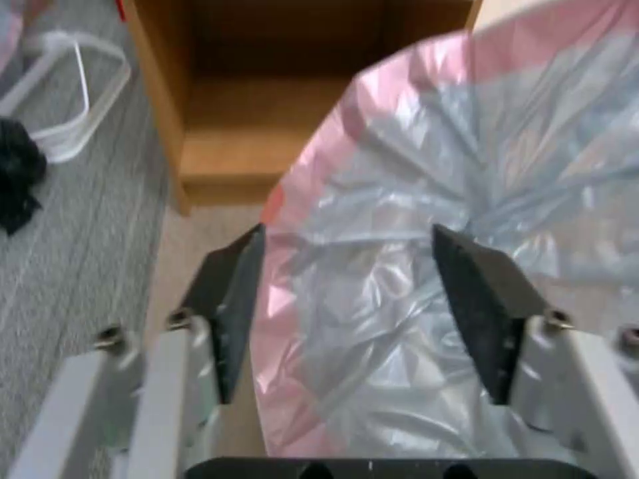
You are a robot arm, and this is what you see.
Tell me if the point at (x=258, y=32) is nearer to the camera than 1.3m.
Yes

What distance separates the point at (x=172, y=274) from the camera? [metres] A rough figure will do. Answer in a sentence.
From where the picture was taken, the point at (x=172, y=274) is about 0.48m away.

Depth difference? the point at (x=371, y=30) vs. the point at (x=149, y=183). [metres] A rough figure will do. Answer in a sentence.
The point at (x=371, y=30) sits deeper in the scene than the point at (x=149, y=183), by 0.13m.

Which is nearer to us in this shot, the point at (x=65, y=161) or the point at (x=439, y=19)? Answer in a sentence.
The point at (x=65, y=161) and the point at (x=439, y=19) differ in depth, and the closer of them is the point at (x=439, y=19).

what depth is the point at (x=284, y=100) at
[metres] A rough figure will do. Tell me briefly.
The camera is separated from the point at (x=284, y=100) by 0.58m.

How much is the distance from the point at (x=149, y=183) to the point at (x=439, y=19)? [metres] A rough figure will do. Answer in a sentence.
distance from the point at (x=149, y=183) to the point at (x=439, y=19) is roughly 0.49m

